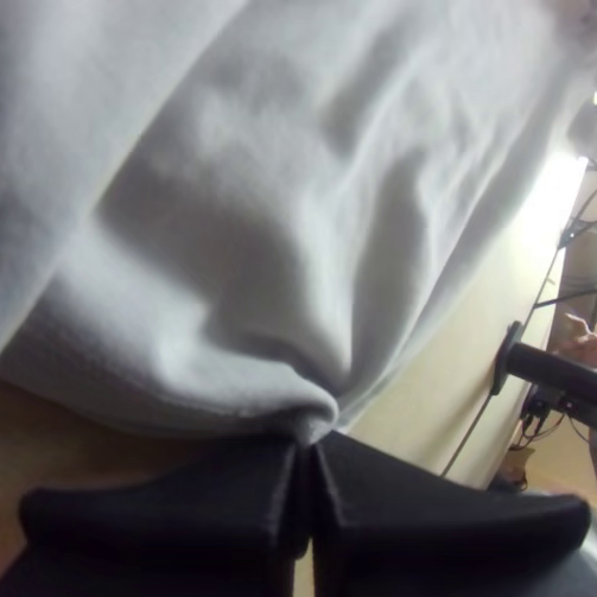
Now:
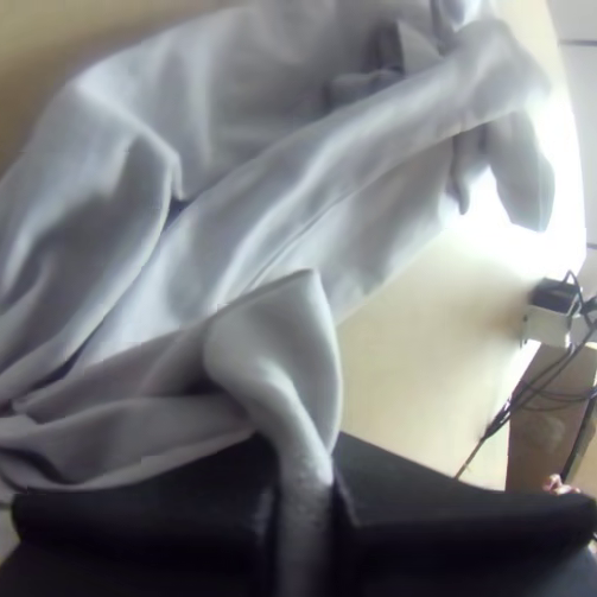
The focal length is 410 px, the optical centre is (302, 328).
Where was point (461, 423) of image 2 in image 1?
[556, 200]
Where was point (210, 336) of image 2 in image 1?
moved
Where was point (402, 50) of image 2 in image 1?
out of view
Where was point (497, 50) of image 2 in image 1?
out of view
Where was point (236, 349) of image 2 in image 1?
moved
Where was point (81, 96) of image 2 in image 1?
out of view
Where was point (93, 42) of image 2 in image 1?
out of view
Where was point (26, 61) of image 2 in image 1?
out of view
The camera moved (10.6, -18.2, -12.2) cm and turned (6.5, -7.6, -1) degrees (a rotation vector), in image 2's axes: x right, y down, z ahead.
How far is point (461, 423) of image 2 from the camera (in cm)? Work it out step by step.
In image 1: (556, 200)
Lens distortion: too large to triangulate
Estimated depth: about 41.3 cm
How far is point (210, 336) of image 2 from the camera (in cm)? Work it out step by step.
In image 1: it moved, so can't triangulate
Estimated depth: about 8.6 cm
